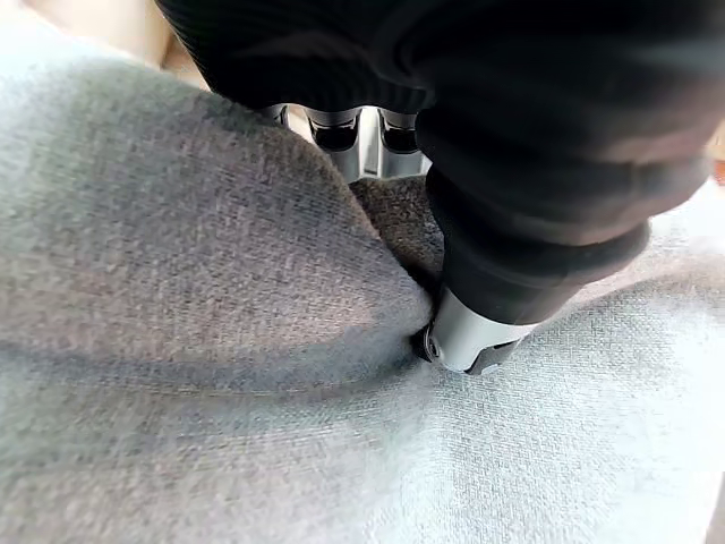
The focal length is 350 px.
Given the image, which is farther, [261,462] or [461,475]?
[461,475]

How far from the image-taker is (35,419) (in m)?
0.072

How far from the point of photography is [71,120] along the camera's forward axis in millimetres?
71

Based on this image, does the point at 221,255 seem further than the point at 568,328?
No

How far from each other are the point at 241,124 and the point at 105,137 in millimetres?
28

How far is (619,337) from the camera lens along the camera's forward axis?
11.6 centimetres

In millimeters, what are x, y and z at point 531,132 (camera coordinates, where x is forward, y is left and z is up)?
(51, -23, 23)

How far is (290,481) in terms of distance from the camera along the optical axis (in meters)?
0.084

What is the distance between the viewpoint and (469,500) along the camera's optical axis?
101 mm

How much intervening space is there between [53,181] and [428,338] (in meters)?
0.090

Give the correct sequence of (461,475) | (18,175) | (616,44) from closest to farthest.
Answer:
(616,44), (18,175), (461,475)

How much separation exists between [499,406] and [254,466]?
0.238 feet

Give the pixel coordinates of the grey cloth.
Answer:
(171, 341)

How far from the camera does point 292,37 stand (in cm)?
6.3

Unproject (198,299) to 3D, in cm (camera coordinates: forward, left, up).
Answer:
(7.9, 3.8, -0.2)

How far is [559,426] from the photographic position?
0.109m

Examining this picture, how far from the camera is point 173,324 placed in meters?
0.078

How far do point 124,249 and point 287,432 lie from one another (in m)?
0.053
